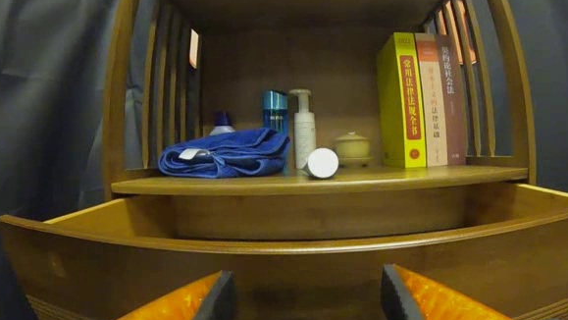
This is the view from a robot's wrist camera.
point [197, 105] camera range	70.5 centimetres.
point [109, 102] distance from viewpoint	37.7 centimetres.
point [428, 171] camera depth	42.2 centimetres.
